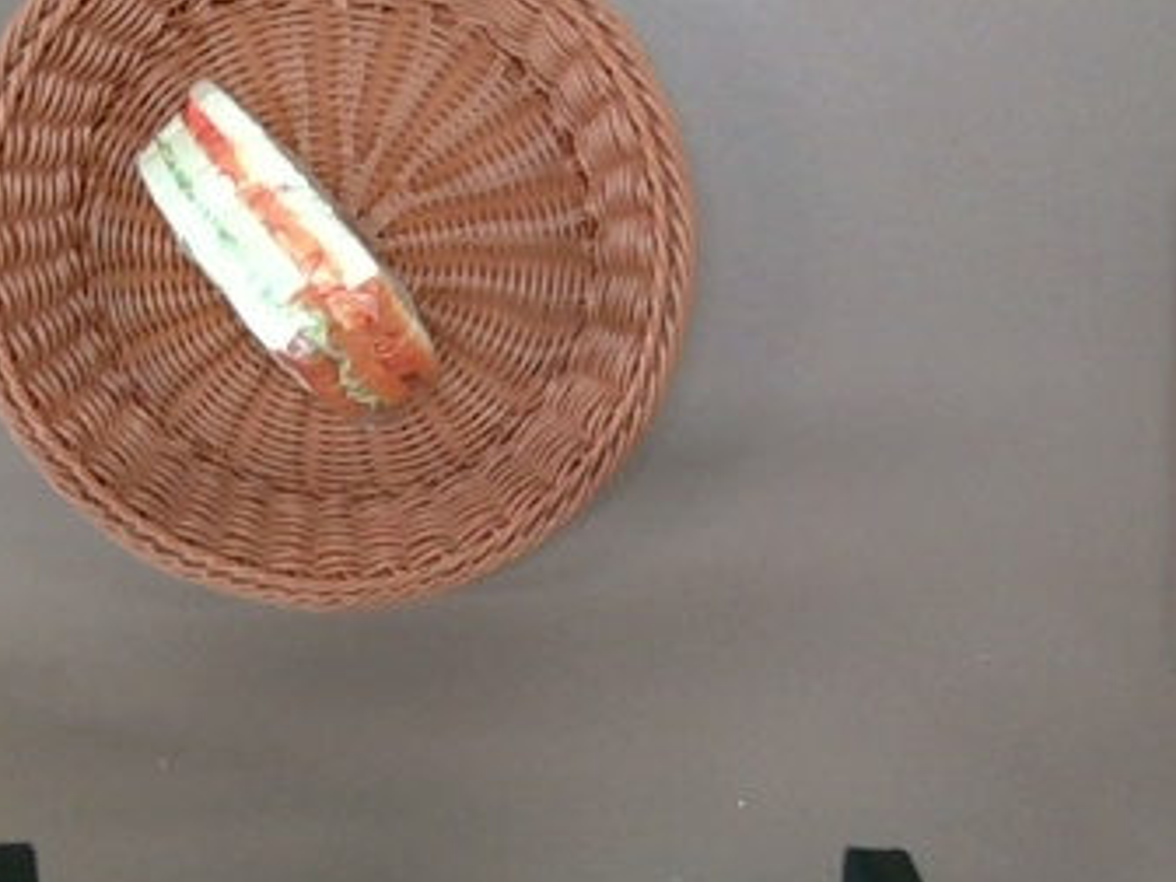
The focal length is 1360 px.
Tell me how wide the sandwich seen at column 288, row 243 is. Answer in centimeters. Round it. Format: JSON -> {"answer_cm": 5}
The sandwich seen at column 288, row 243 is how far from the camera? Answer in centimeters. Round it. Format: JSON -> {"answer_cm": 49}
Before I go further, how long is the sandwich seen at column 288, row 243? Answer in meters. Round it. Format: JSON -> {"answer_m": 0.15}
